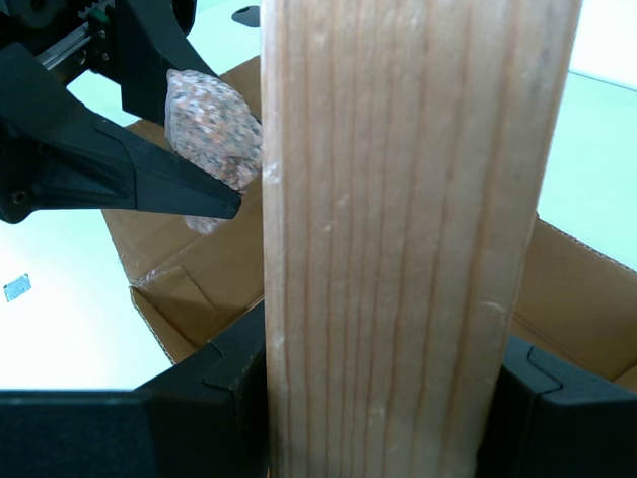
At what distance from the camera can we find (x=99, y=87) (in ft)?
1.97

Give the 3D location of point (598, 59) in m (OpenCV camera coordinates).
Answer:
(0.322, -0.206, 0.446)

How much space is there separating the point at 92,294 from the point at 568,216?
1.466 feet

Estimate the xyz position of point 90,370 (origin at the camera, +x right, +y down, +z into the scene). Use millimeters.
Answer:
(-190, 110, 330)

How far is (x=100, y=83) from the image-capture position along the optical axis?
0.60 meters

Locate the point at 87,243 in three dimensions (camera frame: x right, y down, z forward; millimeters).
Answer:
(-244, 4, 421)

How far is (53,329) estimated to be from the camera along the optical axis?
36.1 centimetres

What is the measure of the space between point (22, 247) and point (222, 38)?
45.0 cm

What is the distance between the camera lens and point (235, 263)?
31.9 centimetres

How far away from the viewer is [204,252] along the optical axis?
29.1cm

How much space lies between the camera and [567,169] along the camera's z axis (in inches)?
15.03

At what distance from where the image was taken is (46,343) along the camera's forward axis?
0.35m

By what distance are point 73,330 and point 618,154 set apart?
543 mm

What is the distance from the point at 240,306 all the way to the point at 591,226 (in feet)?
1.03

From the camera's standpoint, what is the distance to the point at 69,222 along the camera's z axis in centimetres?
44.5

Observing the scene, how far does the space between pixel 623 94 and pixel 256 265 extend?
0.44 metres

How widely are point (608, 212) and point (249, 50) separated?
54.1 cm

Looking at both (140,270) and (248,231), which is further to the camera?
(248,231)

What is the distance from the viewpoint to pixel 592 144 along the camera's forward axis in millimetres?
397
